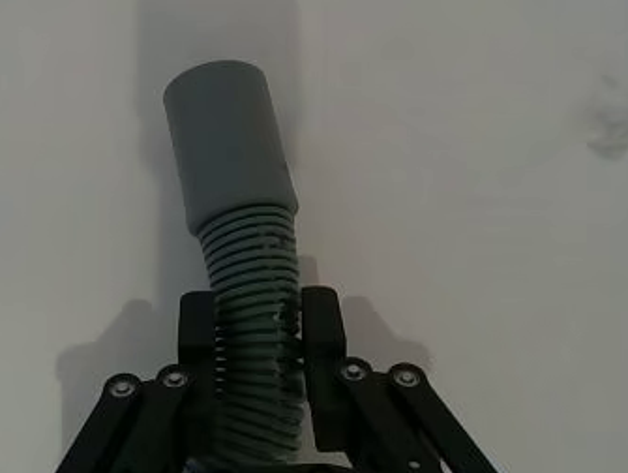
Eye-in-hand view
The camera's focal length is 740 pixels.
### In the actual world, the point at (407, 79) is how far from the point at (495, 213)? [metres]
approx. 0.046 metres

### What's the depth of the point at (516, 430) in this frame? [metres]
approx. 0.202 metres

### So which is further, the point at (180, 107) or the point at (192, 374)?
the point at (180, 107)

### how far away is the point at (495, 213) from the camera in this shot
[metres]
approx. 0.212 metres

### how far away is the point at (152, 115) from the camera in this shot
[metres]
approx. 0.212 metres

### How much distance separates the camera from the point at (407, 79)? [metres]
approx. 0.218 metres

